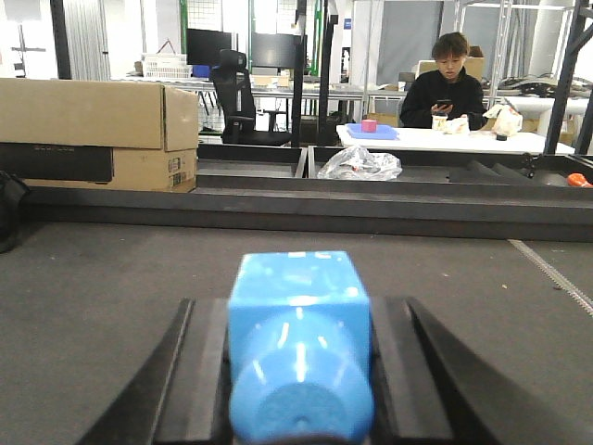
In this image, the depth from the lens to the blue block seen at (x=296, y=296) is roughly 0.10m.
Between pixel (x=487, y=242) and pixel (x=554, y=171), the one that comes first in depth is pixel (x=487, y=242).
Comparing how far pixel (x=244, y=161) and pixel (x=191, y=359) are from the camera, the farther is pixel (x=244, y=161).
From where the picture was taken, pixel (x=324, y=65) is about 1.80m away.
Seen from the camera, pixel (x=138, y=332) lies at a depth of 0.62m.
